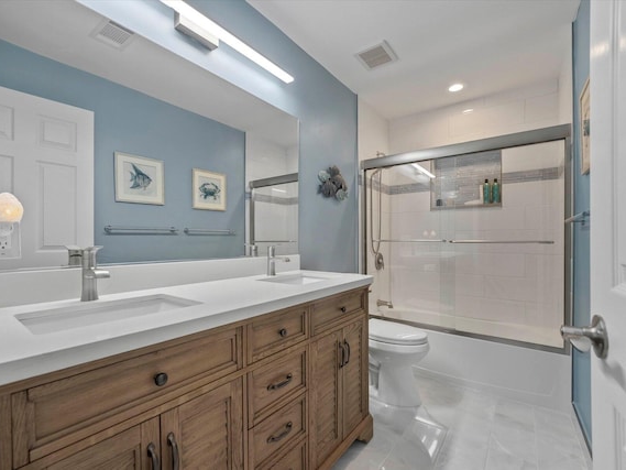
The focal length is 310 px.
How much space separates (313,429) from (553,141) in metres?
2.39

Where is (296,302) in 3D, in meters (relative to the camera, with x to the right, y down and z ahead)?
(-0.06, 0.25, 1.16)

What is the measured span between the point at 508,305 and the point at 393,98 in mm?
2111

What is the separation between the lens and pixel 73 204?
3.51ft

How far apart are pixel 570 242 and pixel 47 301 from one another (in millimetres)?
2766

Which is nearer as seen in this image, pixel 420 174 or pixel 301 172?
pixel 301 172

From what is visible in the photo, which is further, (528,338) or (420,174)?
(420,174)

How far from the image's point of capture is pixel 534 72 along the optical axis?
2.50m

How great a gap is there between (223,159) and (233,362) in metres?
1.06

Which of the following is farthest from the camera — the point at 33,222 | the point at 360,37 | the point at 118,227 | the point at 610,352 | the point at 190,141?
the point at 360,37

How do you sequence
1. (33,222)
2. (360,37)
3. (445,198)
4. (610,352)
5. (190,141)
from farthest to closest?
1. (445,198)
2. (360,37)
3. (190,141)
4. (33,222)
5. (610,352)

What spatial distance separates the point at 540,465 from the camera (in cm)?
150

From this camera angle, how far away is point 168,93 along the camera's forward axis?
137 centimetres

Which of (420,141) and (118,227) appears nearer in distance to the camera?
(118,227)

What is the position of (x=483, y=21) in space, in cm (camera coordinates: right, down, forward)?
(104, -130, 192)

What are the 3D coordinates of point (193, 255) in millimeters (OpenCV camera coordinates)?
(-577, 100, 1468)

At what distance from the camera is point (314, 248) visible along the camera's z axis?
2280 mm

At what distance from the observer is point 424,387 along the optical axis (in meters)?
2.30

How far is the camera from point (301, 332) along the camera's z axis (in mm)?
1216

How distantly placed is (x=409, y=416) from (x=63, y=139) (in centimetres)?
224

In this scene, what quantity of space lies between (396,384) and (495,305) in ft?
4.33

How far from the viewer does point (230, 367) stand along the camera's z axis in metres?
0.93

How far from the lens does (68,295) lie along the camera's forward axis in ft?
3.45
